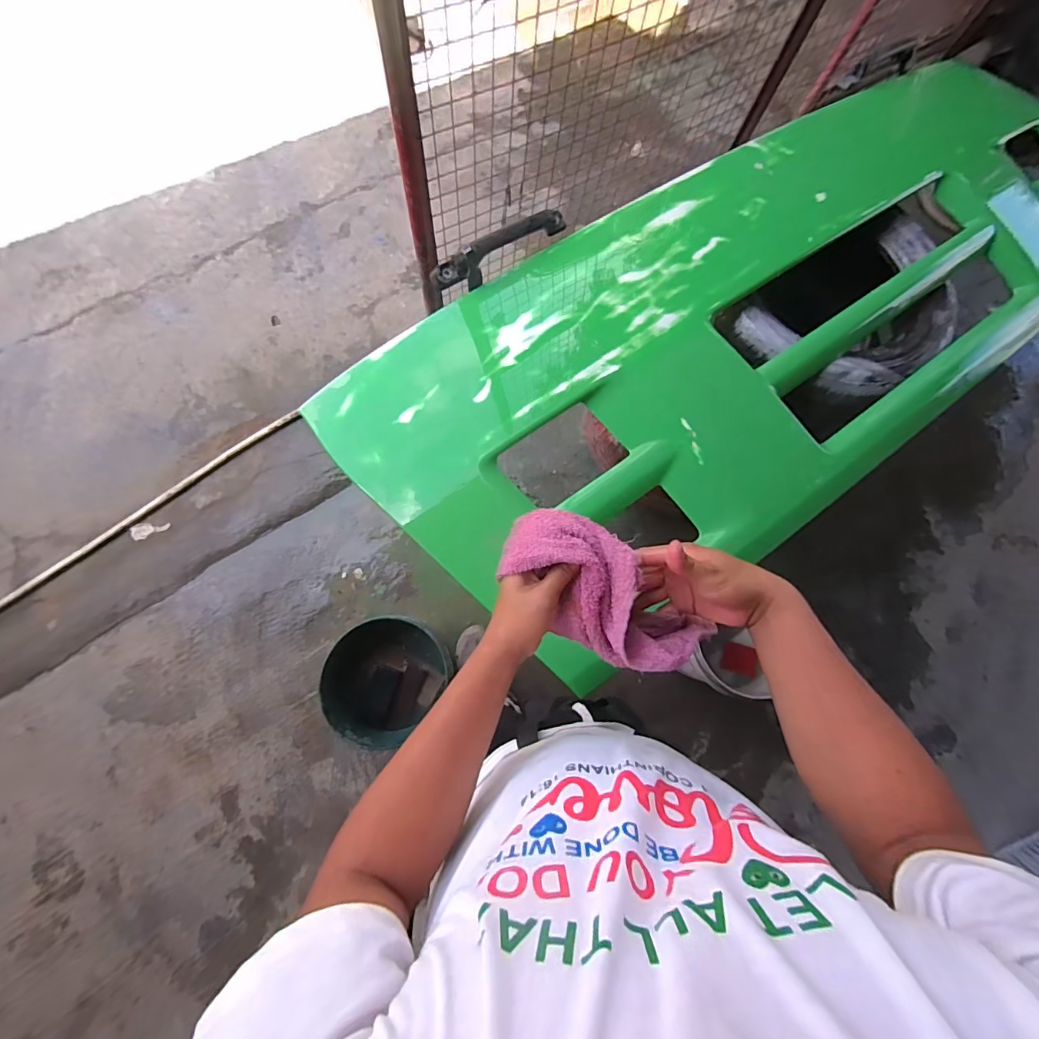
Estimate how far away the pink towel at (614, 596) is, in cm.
45.8
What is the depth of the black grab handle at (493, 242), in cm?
86.2
